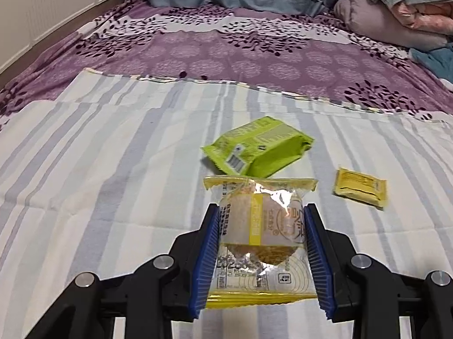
The green snack bag width?
Options: 8.0 centimetres | 3.9 centimetres | 1.9 centimetres
Answer: 8.0 centimetres
In three-dimensional space, how far apart are the small yellow packet located at [360, 186] and the green snack bag located at [259, 152]?
Options: 3.2 centimetres | 6.7 centimetres | 29.6 centimetres | 14.1 centimetres
Answer: 14.1 centimetres
From the camera, how far is the green snack bag?
Options: 16.7 centimetres | 33.2 centimetres | 66.1 centimetres | 8.4 centimetres
Answer: 33.2 centimetres
